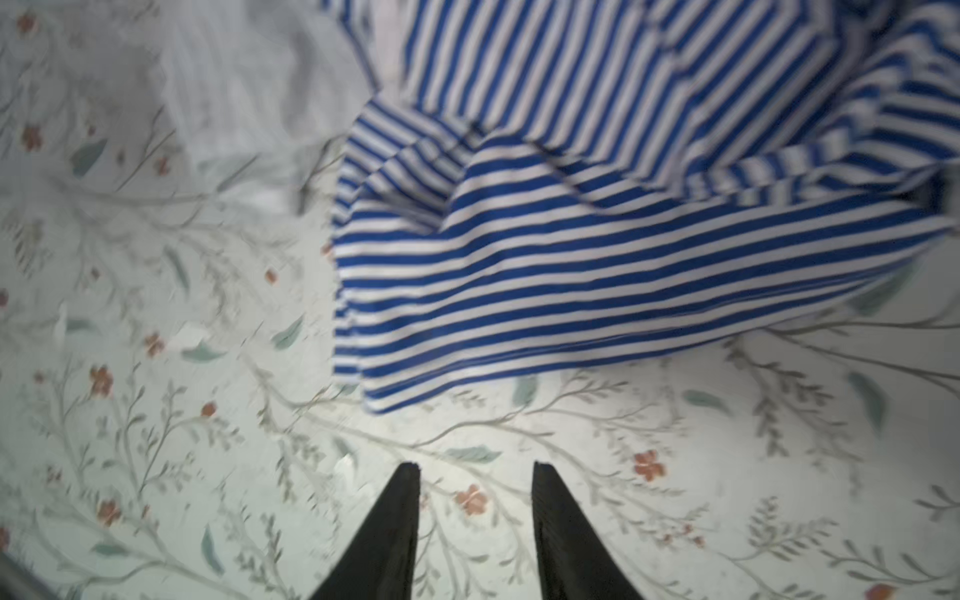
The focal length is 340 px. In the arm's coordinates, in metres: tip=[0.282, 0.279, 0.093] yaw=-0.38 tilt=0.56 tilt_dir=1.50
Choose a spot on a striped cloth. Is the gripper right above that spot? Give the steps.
Striped cloth: at (625, 182)
Going straight down, the gripper lands at: (505, 410)
Offset right in the picture ≈ 0.055 m
Offset up in the picture ≈ 0.100 m
Picture right, in the arm's axes = (cos(yaw), sin(yaw)) = (cos(-0.38), sin(-0.38)) = (0.929, -0.371)
Picture up, in the arm's axes = (-sin(yaw), cos(yaw)) = (0.371, 0.929)
Move = offset right × picture right + offset up × picture up = 0.055 × (0.929, -0.371) + 0.100 × (0.371, 0.929) = (0.088, 0.072) m
Target = tip + move = (0.282, 0.279) + (0.088, 0.072) = (0.370, 0.351) m
Length of the move = √(0.088² + 0.072²) = 0.114 m
Lined up (within 0.02 m)? 0.114 ≥ 0.02, so no
